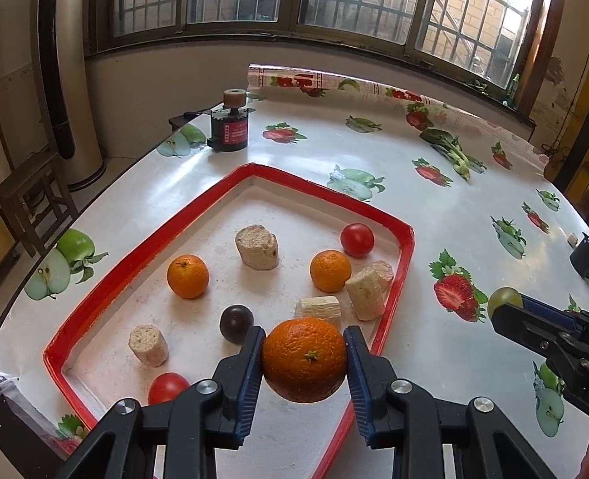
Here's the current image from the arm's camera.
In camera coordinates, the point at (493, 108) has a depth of 1.060 meters.
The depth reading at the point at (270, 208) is 0.310 meters.
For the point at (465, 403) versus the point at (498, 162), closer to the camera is the point at (465, 403).
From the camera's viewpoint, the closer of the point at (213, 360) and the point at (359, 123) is the point at (213, 360).
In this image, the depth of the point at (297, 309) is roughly 0.203 meters.
